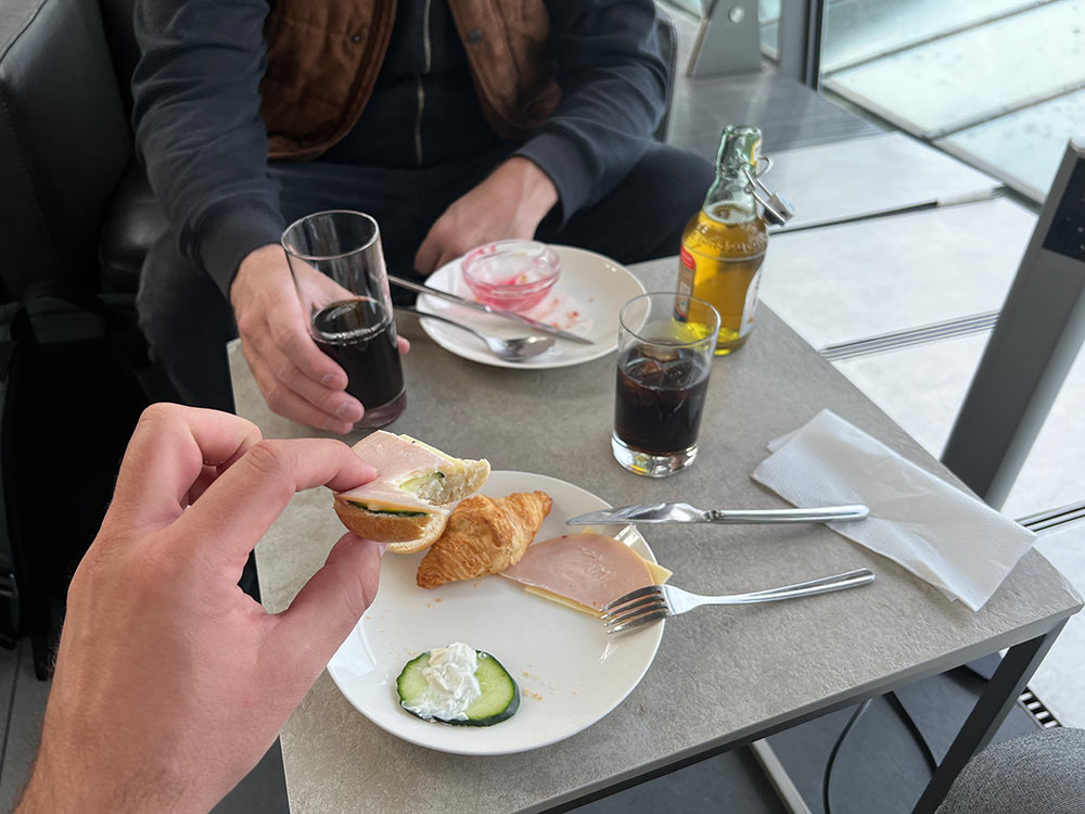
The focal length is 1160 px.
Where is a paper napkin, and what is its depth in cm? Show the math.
Position in the image: (896, 508)
Edges: (773, 441), (1009, 571)
Apparent span = sqrt((1009 - 773)^2 + (571 - 441)^2) = 269 px
True span ≈ 17.2 cm
Distance from the camera = focal length * true span / apparent span = 1160 * 17.2 / 269 = 74.2 cm
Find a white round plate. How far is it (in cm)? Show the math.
Position in the image: (503, 631)
Edges: (328, 666), (660, 624)
Apparent span = sqrt((660 - 328)^2 + (666 - 624)^2) = 335 px
True span ≈ 19.1 cm
Distance from the camera = focal length * true span / apparent span = 1160 * 19.1 / 335 = 66.1 cm
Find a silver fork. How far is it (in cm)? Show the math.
Position in the image: (685, 600)
Edges: (600, 615), (873, 576)
Apparent span = sqrt((873 - 600)^2 + (615 - 576)^2) = 276 px
True span ≈ 16.0 cm
Distance from the camera = focal length * true span / apparent span = 1160 * 16.0 / 276 = 67.2 cm
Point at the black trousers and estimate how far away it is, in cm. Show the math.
Position in the image: (401, 221)
Edges: (137, 304), (710, 165)
Apparent span = sqrt((710 - 137)^2 + (304 - 165)^2) = 590 px
True span ≈ 59.3 cm
Distance from the camera = focal length * true span / apparent span = 1160 * 59.3 / 590 = 116.6 cm
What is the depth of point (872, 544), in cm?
72.4
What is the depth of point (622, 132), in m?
1.124
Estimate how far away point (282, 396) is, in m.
0.809
